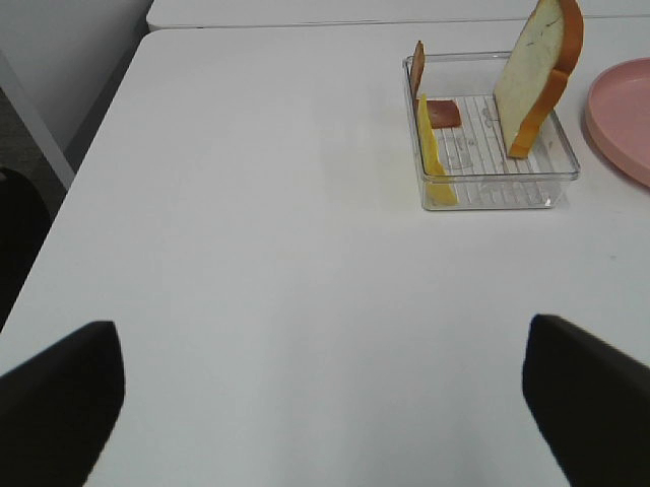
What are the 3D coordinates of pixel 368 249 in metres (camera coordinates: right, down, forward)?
(0.039, 0.024, 0.439)

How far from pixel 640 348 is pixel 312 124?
0.36 metres

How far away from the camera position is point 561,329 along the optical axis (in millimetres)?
108

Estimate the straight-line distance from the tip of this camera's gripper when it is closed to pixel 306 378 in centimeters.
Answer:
25.5

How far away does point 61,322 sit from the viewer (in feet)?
1.31

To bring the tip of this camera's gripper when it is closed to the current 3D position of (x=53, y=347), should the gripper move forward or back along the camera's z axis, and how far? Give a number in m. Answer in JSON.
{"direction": "back", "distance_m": 0.019}

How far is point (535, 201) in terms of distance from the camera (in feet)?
1.50

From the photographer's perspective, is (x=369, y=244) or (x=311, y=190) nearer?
(x=369, y=244)

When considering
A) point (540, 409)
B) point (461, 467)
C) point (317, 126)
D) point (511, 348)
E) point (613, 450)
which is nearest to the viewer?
point (613, 450)

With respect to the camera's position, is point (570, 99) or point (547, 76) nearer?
point (547, 76)

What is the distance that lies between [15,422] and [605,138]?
20.88 inches

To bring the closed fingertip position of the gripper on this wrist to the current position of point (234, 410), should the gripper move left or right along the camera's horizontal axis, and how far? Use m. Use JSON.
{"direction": "left", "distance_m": 0.062}

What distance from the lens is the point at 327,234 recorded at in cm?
45.1

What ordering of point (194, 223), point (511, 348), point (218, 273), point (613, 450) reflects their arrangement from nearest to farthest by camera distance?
point (613, 450)
point (511, 348)
point (218, 273)
point (194, 223)

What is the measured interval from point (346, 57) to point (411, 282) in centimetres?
34.2

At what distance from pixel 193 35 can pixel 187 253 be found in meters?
0.37

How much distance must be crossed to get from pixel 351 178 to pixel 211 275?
0.17 metres

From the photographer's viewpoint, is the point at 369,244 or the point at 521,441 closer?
the point at 521,441

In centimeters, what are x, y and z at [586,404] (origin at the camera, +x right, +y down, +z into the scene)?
(5.1, 3.5, 9.8)

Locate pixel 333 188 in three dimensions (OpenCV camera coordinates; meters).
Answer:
(0.010, -0.033, 0.489)

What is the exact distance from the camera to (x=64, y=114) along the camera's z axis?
0.62 metres

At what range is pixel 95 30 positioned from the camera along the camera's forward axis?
2.156 feet

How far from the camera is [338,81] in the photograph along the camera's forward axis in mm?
603

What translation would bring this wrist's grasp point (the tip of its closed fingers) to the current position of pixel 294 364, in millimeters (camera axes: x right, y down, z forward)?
(-21, 74, 249)

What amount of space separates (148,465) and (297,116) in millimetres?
372

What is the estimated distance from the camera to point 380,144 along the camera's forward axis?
52.9 centimetres

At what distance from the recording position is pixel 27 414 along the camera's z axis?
0.277ft
